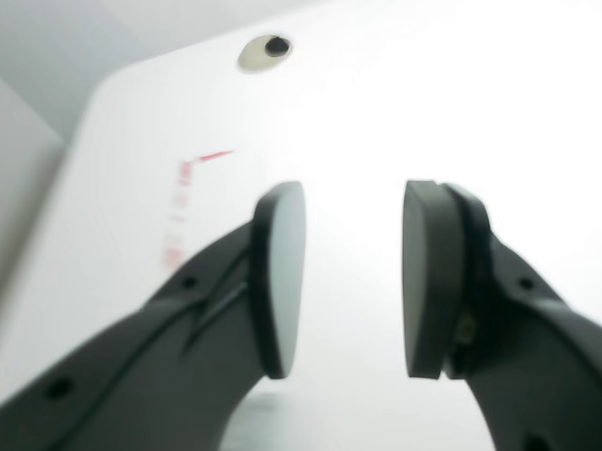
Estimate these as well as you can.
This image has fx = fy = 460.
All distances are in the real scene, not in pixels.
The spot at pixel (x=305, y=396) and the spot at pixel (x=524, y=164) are 22.2 cm apart.
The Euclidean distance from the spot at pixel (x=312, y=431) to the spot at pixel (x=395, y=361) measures 5.8 cm.
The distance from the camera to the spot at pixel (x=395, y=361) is 25.3 cm.
